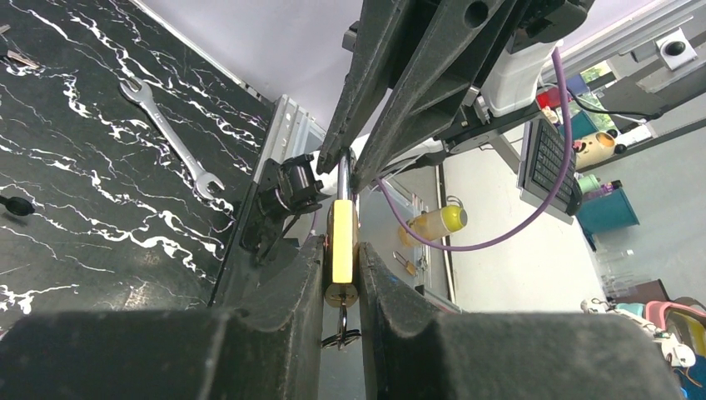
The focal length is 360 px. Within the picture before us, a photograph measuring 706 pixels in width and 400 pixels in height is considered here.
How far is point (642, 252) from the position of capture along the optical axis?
2.091m

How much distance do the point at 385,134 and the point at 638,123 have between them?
22.29 inches

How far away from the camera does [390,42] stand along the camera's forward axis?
14.7cm

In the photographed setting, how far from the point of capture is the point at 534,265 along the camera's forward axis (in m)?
2.299

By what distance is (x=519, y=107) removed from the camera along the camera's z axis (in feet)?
1.472

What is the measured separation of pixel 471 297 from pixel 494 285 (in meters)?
0.180

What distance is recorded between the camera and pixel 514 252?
2451mm

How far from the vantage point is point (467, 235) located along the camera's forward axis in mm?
2799

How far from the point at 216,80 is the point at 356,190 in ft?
2.093

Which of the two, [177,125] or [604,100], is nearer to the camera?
[177,125]

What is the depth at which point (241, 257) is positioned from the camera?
1.910 ft

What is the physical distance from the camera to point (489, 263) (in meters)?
2.536

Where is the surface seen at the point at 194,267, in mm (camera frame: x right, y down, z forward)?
(-219, 93, 517)

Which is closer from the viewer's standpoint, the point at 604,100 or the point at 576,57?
the point at 576,57

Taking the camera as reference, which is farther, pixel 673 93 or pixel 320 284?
pixel 673 93

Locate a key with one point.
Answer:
(341, 320)

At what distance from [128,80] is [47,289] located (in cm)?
32.6

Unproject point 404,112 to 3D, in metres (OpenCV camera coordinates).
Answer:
(0.023, -0.036, 0.142)
